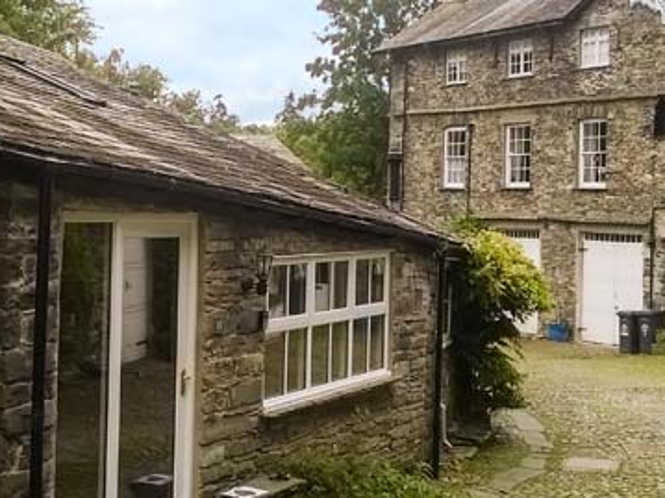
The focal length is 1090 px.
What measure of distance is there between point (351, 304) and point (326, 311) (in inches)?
19.1

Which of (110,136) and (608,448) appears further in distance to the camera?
(608,448)

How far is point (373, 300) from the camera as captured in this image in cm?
1113

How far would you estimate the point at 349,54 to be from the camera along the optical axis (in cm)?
4111

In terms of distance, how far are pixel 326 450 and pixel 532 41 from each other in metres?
21.4

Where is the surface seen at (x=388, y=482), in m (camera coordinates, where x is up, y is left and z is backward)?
(-2.23, -0.53, -10.51)

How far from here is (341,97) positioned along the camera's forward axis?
134ft

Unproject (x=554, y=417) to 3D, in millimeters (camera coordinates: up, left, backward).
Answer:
(-2505, -3307, -16301)

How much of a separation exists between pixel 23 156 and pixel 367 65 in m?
35.3

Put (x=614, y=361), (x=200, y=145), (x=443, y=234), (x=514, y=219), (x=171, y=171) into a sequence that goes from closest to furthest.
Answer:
1. (x=171, y=171)
2. (x=200, y=145)
3. (x=443, y=234)
4. (x=614, y=361)
5. (x=514, y=219)

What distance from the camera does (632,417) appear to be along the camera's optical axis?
1614 cm

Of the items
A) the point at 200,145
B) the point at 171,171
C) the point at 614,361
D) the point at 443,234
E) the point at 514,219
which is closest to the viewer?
the point at 171,171

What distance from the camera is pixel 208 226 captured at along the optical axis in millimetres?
8359

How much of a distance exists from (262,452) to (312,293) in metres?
1.56

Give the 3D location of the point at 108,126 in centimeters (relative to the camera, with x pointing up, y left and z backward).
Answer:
(100, 183, -881)

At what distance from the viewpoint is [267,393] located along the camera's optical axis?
9.38 meters

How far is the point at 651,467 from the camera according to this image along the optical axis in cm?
1262

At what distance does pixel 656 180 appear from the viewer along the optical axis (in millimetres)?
26330

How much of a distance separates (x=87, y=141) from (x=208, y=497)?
2.95 metres

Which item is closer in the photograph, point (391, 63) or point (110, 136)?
point (110, 136)

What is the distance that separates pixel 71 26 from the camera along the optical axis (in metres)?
35.4

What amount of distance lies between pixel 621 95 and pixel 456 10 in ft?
31.0

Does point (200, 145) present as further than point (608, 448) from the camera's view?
No
